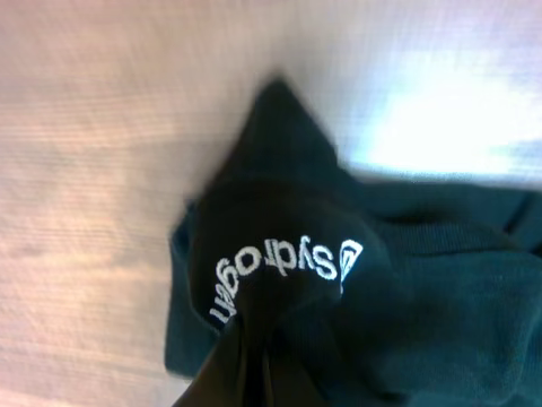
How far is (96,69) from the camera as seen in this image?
24.8 cm

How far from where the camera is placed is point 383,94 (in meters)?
0.22

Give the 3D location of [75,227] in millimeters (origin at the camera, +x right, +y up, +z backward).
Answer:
(-144, -18, -263)

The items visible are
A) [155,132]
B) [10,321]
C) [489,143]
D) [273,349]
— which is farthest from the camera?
[10,321]

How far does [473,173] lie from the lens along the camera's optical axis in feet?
0.72

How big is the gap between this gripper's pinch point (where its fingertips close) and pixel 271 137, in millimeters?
156

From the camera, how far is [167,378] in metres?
0.26

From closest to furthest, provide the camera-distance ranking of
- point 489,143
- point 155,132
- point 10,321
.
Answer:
1. point 489,143
2. point 155,132
3. point 10,321

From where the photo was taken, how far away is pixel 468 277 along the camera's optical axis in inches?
8.85

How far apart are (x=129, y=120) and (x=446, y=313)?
24.1cm

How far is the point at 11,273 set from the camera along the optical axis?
27.6 cm

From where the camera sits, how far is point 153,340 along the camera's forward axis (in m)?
0.26

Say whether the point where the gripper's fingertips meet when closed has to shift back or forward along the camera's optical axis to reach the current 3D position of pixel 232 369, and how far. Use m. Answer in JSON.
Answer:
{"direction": "back", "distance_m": 0.030}

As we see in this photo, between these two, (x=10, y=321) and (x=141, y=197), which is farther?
(x=10, y=321)

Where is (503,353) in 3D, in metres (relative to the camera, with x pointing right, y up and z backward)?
(0.138, -0.089, -0.222)

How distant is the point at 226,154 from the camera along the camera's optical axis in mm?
240

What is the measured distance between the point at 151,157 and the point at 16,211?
0.12 metres

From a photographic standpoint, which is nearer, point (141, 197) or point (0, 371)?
point (141, 197)

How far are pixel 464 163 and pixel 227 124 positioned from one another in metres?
0.15

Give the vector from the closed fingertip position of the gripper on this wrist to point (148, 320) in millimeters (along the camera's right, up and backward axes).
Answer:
(-84, -51, -166)

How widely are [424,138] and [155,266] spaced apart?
19.5 cm

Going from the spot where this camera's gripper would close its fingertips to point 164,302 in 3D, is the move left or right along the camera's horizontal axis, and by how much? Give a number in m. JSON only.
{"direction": "left", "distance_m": 0.071}

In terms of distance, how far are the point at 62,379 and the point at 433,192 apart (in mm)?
302

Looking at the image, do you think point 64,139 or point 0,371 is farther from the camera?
point 0,371

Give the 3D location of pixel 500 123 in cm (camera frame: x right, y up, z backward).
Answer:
(13.1, 4.6, -21.4)

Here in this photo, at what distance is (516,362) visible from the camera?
220mm

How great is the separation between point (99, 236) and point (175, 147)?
8.7 cm
